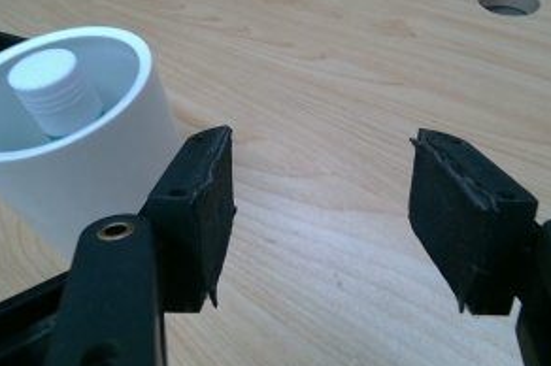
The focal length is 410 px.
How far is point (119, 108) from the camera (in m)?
0.150
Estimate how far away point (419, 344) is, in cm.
17.3
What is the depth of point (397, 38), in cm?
33.0
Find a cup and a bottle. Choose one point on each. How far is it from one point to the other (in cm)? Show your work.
Cup: at (70, 148), depth ≈ 14.1 cm
Bottle: at (51, 93), depth ≈ 15.0 cm
Offset in the image plane ≈ 2.4 cm
Depth offset = 15.0 - 14.1 = 0.9 cm
Distance = √(offset in the image plane² + depth offset²) = √(2.4² + 0.9²) = 2.6 cm
